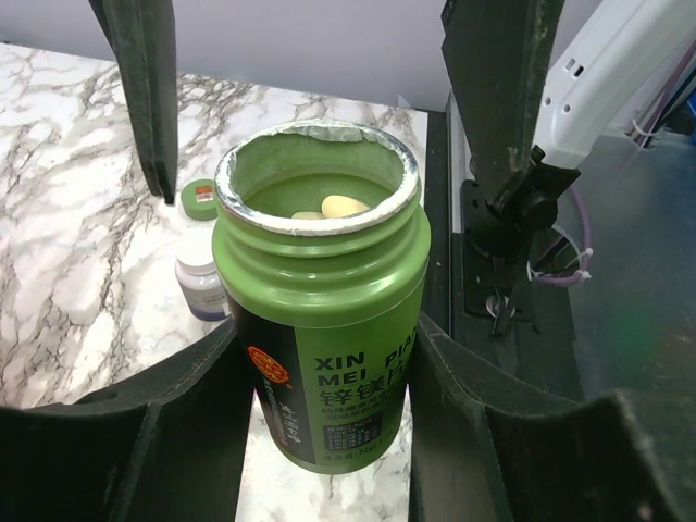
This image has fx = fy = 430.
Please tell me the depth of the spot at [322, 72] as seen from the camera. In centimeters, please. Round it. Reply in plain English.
The estimated depth of the spot at [322, 72] from the camera is 66 cm.
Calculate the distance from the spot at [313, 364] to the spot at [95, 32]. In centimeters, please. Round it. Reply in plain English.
Taking depth into account, the spot at [313, 364] and the spot at [95, 32] are 79 cm apart.
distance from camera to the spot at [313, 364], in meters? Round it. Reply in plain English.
The distance from the camera to the spot at [313, 364] is 0.09 m.
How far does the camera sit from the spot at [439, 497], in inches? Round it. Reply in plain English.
The distance between the lens and the spot at [439, 497] is 4 in.
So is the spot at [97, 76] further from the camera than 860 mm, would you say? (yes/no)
No.
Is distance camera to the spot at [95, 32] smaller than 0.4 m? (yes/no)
No.
